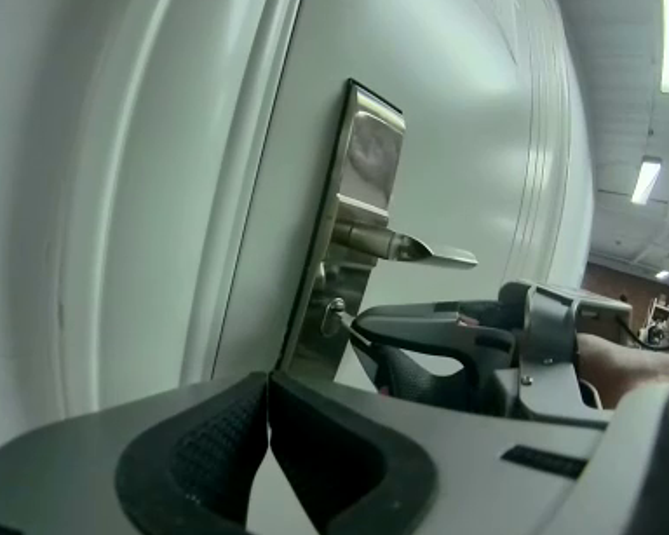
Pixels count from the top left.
What's the distance from my viewpoint to the surface at <49, 347> (m)? Number only. Answer: 0.097
Along the viewing direction, how far away is the surface at <331, 356> (m)? Number only. Answer: 0.255
Measure how far the surface at <331, 356> and the surface at <49, 347> are from each other. [m] Number only. Answer: 0.232
Which of the two, the surface at <347, 192> or the surface at <166, 79>, is further from the camera? Answer: surface at <347, 192>
